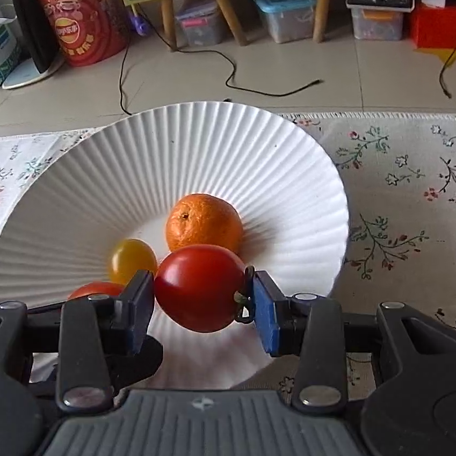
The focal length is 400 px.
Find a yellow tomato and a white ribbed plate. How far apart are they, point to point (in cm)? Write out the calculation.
Yellow tomato: at (131, 257), depth ≈ 21.2 cm
White ribbed plate: at (116, 187), depth ≈ 26.9 cm
Offset across the image ≈ 4.3 cm
Depth offset = 26.9 - 21.2 = 5.7 cm
Distance = √(offset across the image² + depth offset²) = √(4.3² + 5.7²) = 7.1 cm
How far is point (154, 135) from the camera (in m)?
0.277
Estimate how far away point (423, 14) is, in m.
0.839
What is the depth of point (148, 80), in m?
1.086
